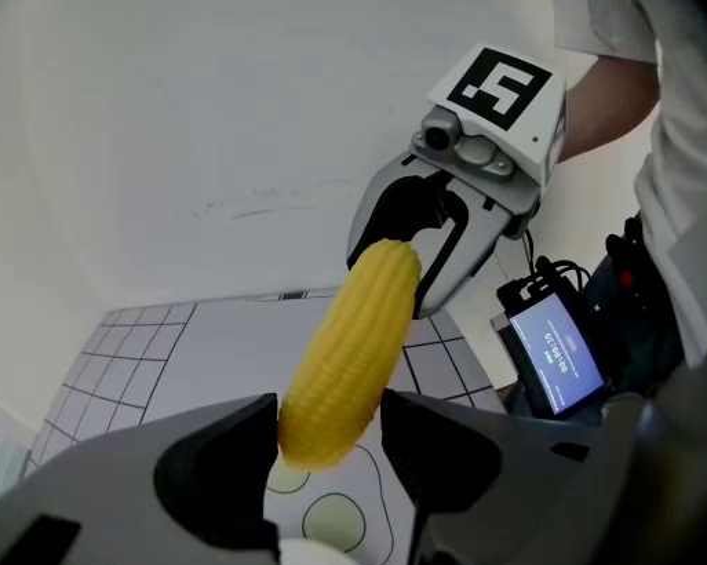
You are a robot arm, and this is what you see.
**how far away is the corn cob seen at column 347, row 352 from the camera in this shot
[A] 4.4 cm
[B] 9.1 cm**
B

**Looking at this photo, what's the depth of the surface at column 319, row 105?
[A] 62.3 cm
[B] 10.2 cm
[C] 34.1 cm
[D] 18.7 cm**
D

**Would the surface at column 321, row 269 be more than 23 cm from the camera in this shot?
[A] Yes
[B] No**
A

